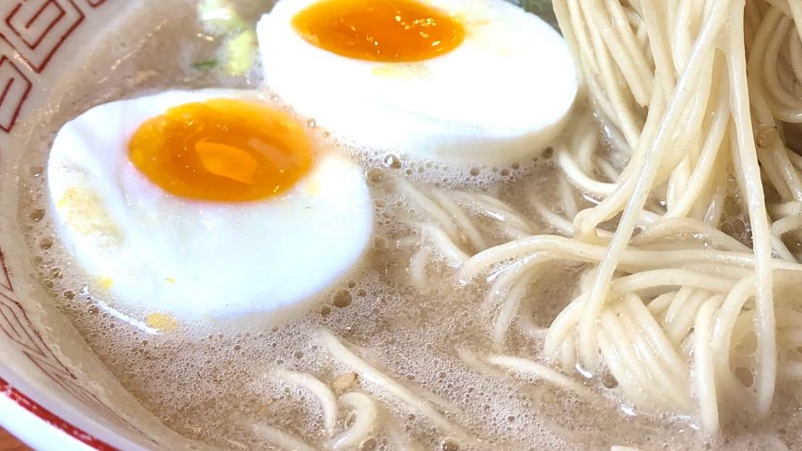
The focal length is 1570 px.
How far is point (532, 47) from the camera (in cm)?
27.8
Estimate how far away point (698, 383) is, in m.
0.223
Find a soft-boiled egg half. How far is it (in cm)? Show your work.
Location: (206, 207)
Edges: (46, 179), (372, 229)
Apparent size = √((372 − 46)² + (229 − 179)²) = 330 px
True size ≈ 5.2 cm
Depth = focal length × true size / apparent size = 1570 × 5.2 / 330 = 24.7 cm
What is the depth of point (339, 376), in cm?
23.1
